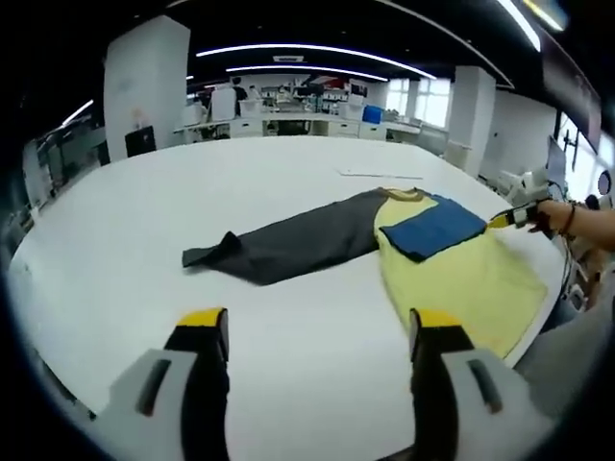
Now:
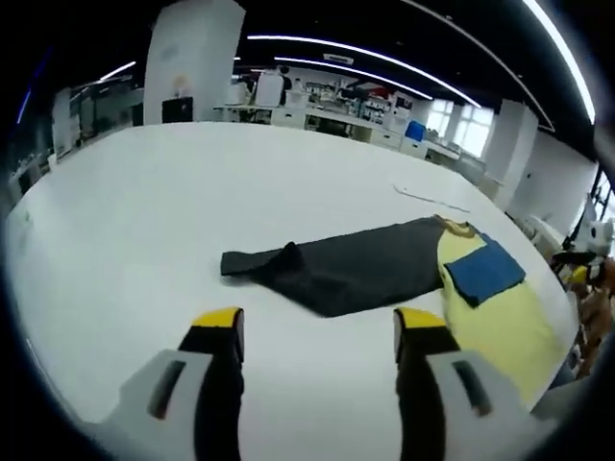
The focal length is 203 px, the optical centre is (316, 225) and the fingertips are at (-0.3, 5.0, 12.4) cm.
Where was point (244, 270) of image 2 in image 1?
[195, 261]
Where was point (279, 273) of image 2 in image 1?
[224, 258]
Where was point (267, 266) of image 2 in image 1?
[211, 255]
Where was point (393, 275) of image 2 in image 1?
[327, 244]
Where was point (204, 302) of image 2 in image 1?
[172, 289]
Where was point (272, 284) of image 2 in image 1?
[220, 268]
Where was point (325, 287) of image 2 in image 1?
[262, 263]
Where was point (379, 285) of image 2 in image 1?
[312, 255]
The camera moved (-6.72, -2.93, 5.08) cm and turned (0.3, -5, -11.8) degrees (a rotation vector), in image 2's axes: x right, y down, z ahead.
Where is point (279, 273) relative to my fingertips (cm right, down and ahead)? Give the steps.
Match in image 1: (224, 258)
Lens distortion: too large to triangulate
Depth ≈ 21.0 cm
Right of the camera ≈ -4.0 cm
Down from the camera ≈ 5.1 cm
Offset = (right, down, depth) - fingertips = (-4.0, 5.1, 21.0) - (-0.3, 5.0, 12.4) = (-3.7, 0.1, 8.6) cm
Is that point where the fingertips would close? no
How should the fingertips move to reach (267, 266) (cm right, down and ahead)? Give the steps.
Match in image 1: (211, 255)
Lens distortion: too large to triangulate
Depth ≈ 20.1 cm
Right of the camera ≈ -5.0 cm
Down from the camera ≈ 4.2 cm
Offset = (right, down, depth) - fingertips = (-5.0, 4.2, 20.1) - (-0.3, 5.0, 12.4) = (-4.7, -0.8, 7.7) cm
Is that point where the fingertips would close? no
